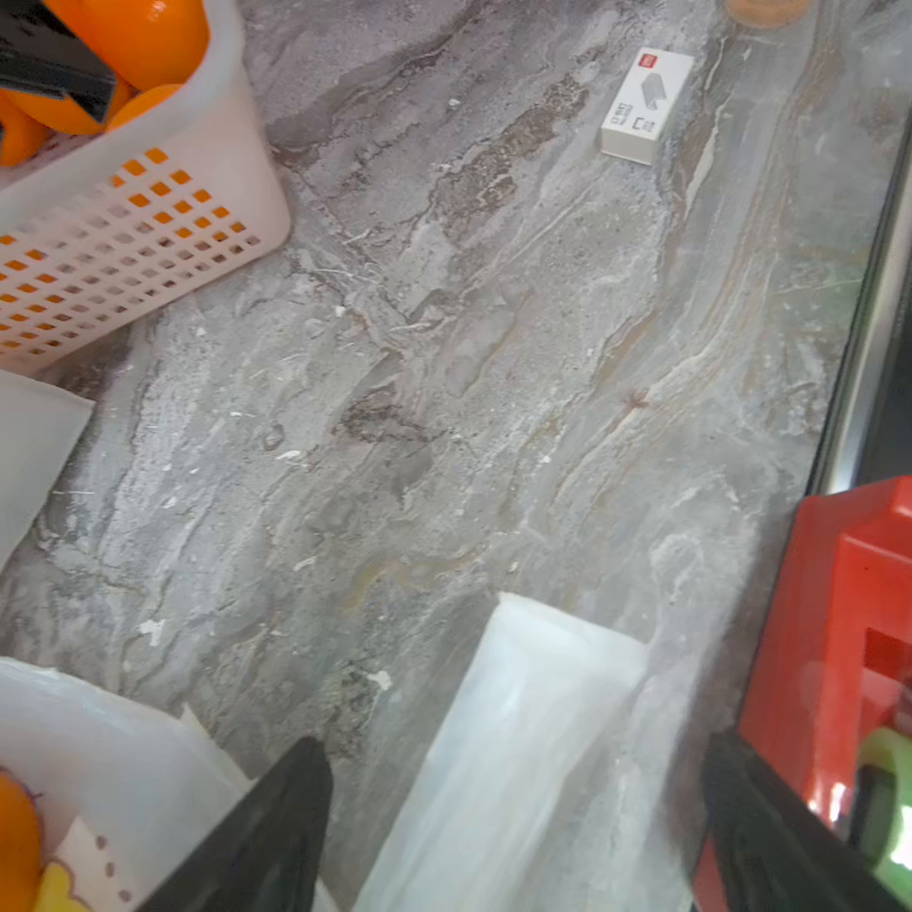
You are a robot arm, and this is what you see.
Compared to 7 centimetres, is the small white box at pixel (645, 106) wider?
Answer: nope
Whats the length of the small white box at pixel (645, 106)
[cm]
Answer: Looks like 6.1 centimetres.
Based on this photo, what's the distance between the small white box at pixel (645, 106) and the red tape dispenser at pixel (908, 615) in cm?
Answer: I'd say 25.6 centimetres.
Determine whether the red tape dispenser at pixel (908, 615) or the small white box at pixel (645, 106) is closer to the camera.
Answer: The red tape dispenser, I think.
